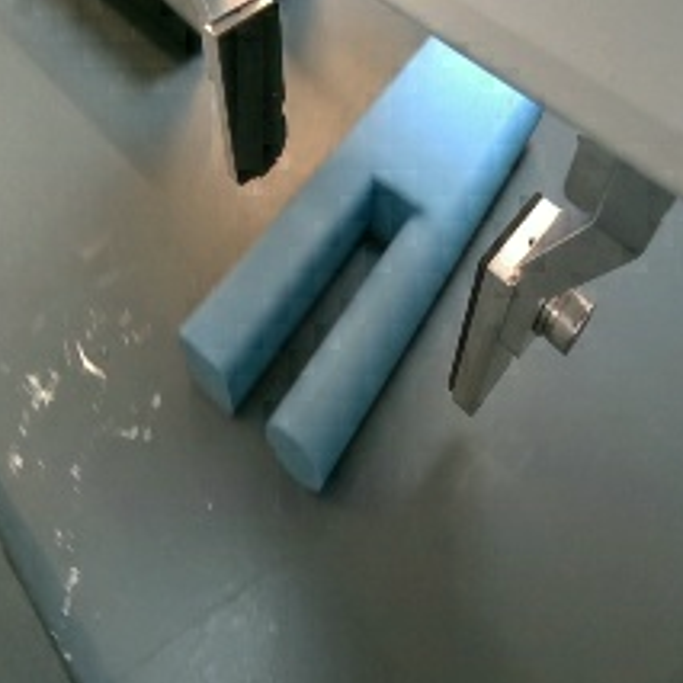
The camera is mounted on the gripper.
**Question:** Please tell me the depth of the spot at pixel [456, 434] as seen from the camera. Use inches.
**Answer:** 6.0 inches.

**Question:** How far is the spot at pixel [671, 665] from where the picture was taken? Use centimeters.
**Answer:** 12.7 centimeters.

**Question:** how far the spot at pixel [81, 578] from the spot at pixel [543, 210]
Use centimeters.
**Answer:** 13.4 centimeters.

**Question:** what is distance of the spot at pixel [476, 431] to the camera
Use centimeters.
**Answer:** 15.4 centimeters.

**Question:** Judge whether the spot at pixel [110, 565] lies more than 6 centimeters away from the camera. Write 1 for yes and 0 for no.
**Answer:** 1

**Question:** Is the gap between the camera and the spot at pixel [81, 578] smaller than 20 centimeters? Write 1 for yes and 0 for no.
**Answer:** 1

